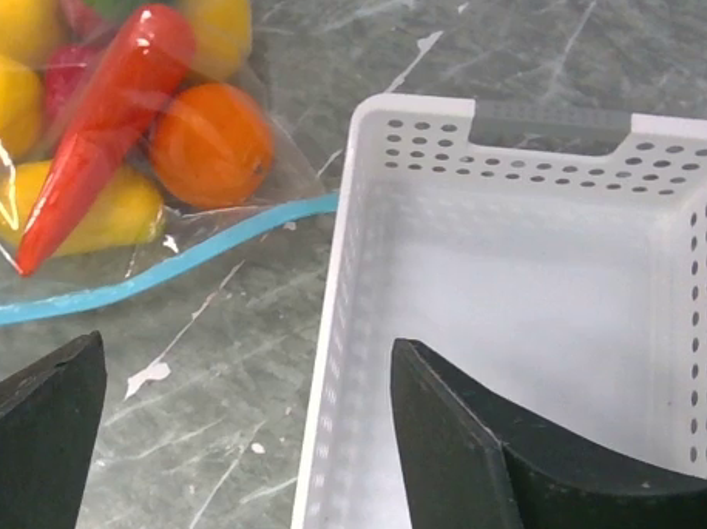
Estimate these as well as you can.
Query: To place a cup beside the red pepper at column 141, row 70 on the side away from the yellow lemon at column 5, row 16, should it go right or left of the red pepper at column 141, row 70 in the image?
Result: right
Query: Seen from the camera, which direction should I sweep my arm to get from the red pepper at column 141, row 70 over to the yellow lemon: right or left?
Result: left
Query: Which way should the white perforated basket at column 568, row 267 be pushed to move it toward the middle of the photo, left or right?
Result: left
